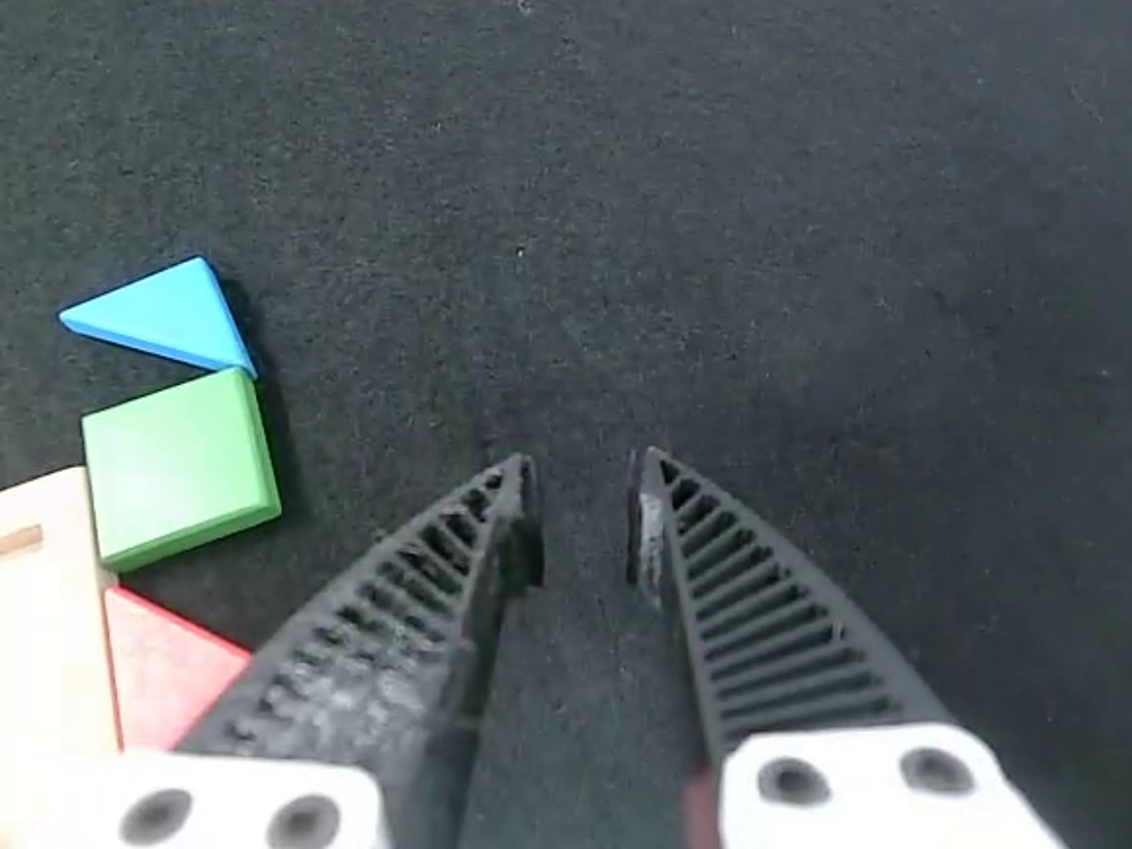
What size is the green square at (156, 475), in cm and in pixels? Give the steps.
Real size ~ 3.6 cm
Edge pixels: (93, 496), (264, 441)
Size in pixels = sqrt((264 - 93)**2 + (496 - 441)**2) = 180 px
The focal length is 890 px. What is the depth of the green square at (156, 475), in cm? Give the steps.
Distance from the camera = focal length * real size / size in pixels = 890 * 3.6 / 180 = 17.8 cm
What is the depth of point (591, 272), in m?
0.212
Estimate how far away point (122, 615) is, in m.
0.177
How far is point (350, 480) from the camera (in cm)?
19.3
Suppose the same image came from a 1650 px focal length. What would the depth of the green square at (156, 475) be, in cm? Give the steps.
Distance from the camera = focal length * real size / size in pixels = 1650 * 3.6 / 180 = 33.0 cm
